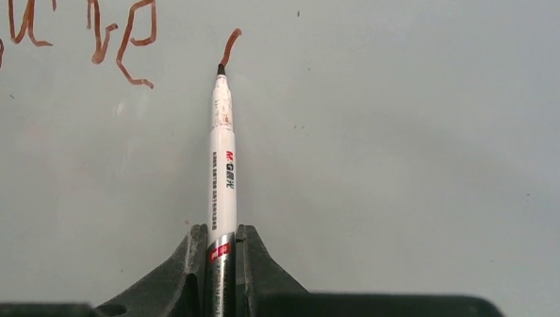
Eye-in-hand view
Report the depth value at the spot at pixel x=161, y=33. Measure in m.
0.173 m.

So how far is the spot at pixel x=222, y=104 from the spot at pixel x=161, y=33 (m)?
0.044 m.

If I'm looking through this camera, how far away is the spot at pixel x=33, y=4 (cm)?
17.9 cm.

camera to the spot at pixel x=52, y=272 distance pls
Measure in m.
0.235 m.

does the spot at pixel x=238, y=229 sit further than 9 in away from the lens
No.

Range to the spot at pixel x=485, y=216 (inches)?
6.8 in.

